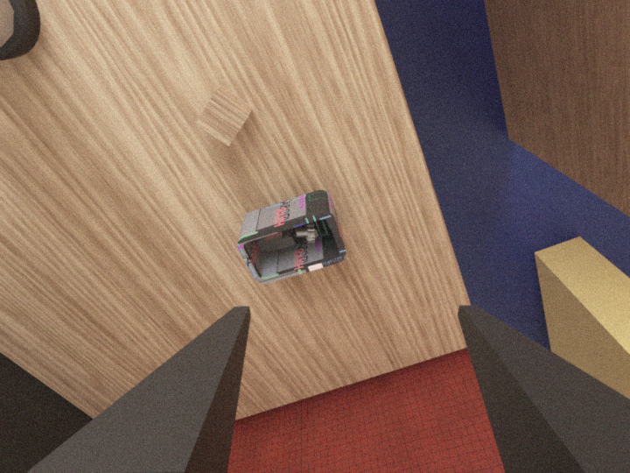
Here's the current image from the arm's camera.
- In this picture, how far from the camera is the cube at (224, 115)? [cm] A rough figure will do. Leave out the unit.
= 35
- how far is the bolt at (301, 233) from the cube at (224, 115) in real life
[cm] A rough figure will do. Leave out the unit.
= 16
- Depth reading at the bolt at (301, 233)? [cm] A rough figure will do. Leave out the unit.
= 44
